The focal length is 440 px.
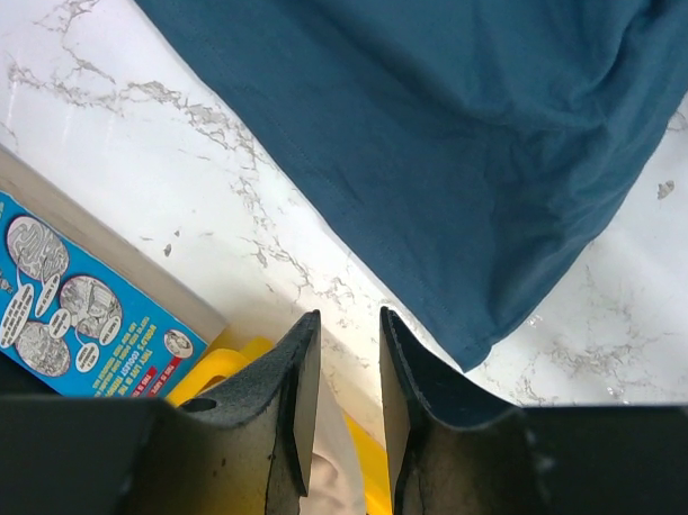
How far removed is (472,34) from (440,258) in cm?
12.3

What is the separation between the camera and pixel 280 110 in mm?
263

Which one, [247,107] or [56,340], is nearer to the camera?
[247,107]

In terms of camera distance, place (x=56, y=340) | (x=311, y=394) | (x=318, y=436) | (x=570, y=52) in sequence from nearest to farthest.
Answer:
(x=311, y=394), (x=570, y=52), (x=318, y=436), (x=56, y=340)

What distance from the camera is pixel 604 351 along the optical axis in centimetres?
27.4

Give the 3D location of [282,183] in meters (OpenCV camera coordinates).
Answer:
(-0.039, -0.046, 0.278)

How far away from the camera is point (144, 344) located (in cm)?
30.4

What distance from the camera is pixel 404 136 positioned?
0.832ft

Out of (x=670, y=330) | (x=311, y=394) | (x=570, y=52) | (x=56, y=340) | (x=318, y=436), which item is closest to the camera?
(x=311, y=394)

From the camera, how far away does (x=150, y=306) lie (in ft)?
0.96

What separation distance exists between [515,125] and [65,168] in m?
0.28

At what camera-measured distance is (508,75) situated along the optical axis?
0.644ft

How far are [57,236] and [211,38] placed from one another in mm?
161

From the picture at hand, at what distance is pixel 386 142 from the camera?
25.7 centimetres

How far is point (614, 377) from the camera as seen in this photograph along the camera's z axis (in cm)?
27.8

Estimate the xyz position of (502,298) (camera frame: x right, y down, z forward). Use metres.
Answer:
(0.097, 0.025, 0.267)

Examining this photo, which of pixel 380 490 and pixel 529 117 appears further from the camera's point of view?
pixel 380 490

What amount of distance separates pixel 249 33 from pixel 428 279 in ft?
0.59

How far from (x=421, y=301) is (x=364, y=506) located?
0.404ft

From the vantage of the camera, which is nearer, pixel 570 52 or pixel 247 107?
pixel 570 52

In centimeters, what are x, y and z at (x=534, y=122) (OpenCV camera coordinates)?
(8.4, -6.0, 19.4)

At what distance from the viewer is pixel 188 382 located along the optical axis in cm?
26.0

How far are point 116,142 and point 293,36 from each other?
135 mm
